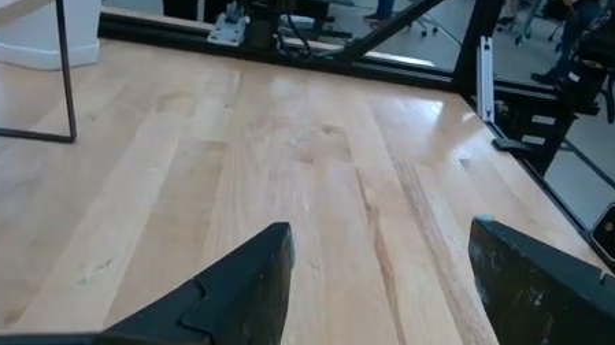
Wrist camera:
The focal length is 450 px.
Of pixel x=437, y=166 and pixel x=429, y=290, the camera is farther from pixel x=437, y=166.
Going straight from pixel x=429, y=290 to pixel x=133, y=37 covers 0.61 meters.
The scene depth at pixel x=32, y=8 is 0.33 meters.
